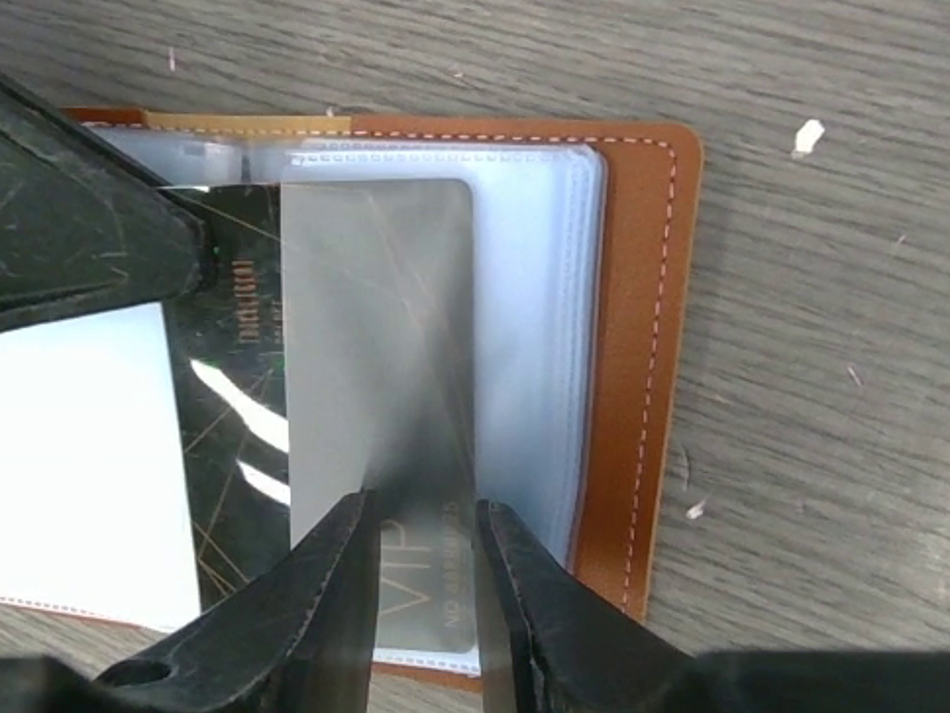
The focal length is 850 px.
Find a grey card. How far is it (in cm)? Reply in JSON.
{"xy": [377, 236], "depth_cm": 14.1}
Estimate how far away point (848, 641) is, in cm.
14.2
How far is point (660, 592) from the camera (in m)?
0.15
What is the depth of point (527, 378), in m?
0.14
